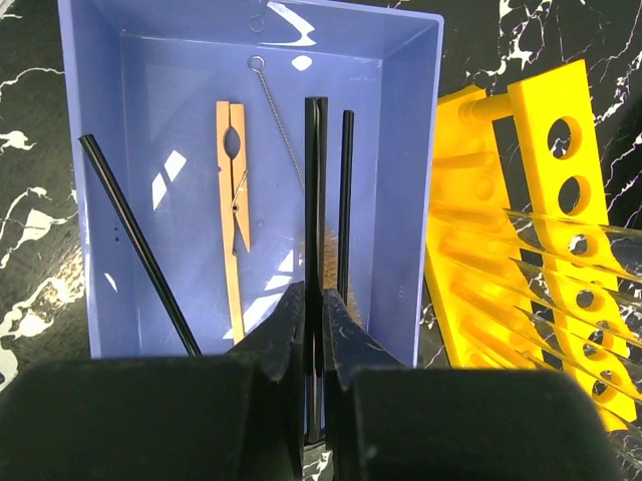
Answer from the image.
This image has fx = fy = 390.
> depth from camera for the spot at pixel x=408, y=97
0.221 metres.
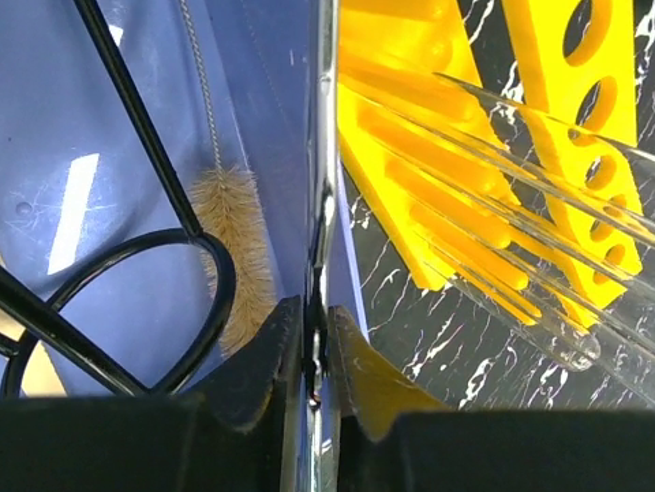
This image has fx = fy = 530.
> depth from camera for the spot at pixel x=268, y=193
0.207 metres.
